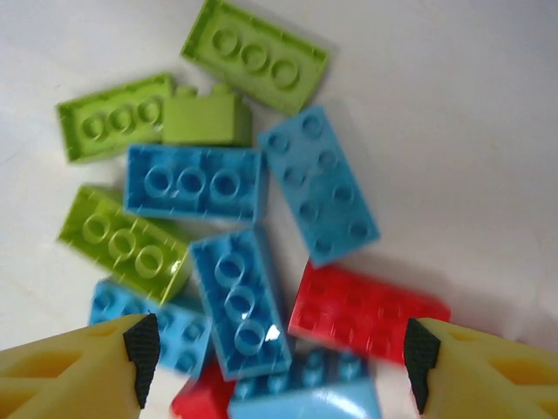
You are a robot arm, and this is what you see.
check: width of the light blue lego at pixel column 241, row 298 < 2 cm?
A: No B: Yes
A: No
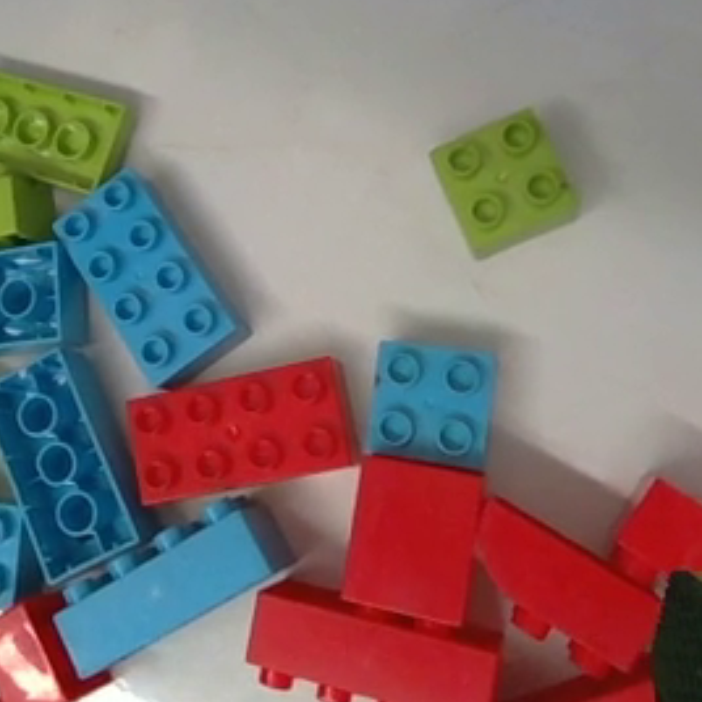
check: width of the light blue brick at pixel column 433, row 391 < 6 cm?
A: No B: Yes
B: Yes
